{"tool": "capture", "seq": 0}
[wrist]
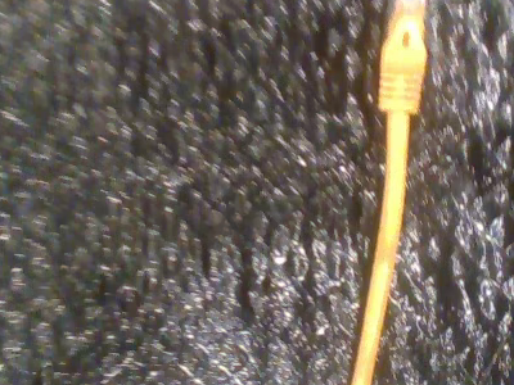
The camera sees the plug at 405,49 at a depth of 214 millimetres.
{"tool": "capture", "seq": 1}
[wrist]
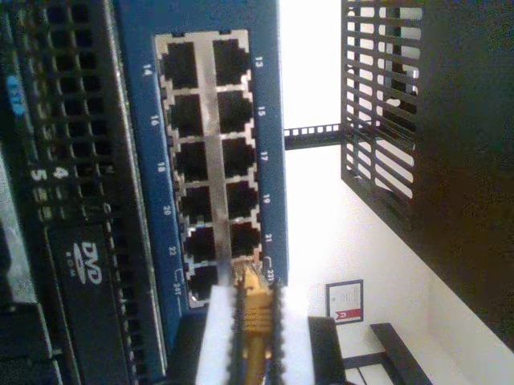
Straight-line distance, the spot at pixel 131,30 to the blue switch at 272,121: 46 millimetres.
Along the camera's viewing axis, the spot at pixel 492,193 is 297 millimetres out.
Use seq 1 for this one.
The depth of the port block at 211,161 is 146 millimetres.
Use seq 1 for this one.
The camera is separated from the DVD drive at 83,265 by 138 millimetres.
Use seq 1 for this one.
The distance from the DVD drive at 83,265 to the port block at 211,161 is 47 millimetres.
